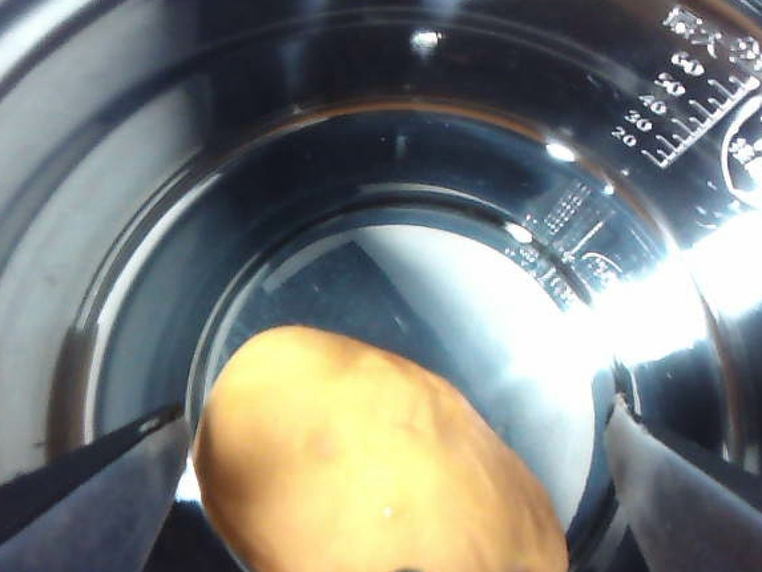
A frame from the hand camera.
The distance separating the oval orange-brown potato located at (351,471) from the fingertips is 2.3 centimetres.
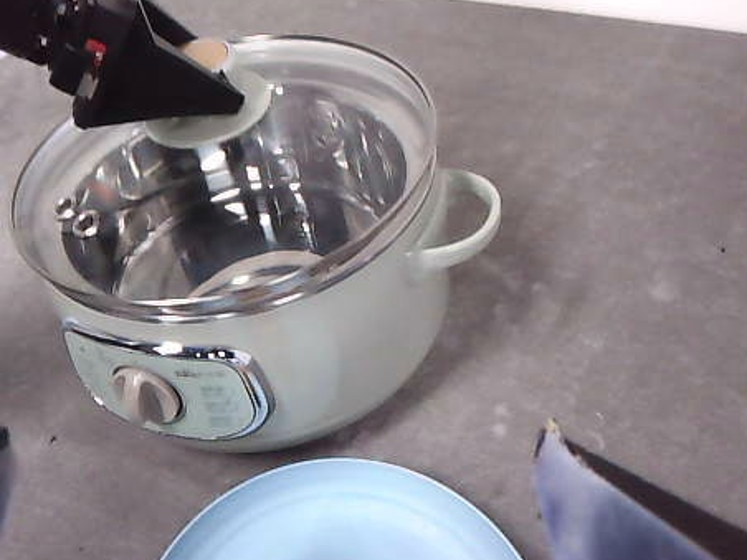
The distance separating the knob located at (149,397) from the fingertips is 25.9 centimetres.
